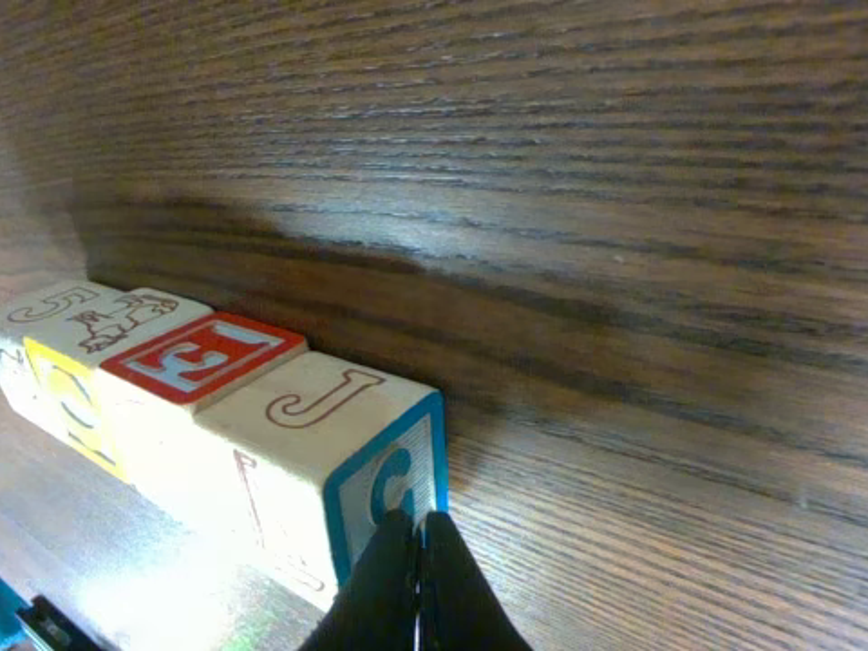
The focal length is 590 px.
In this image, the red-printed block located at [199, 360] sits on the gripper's left.
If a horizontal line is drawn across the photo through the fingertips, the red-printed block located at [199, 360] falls above it.
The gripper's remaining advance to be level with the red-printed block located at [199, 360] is 2.5 cm.
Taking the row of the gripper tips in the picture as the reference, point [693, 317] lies above it.
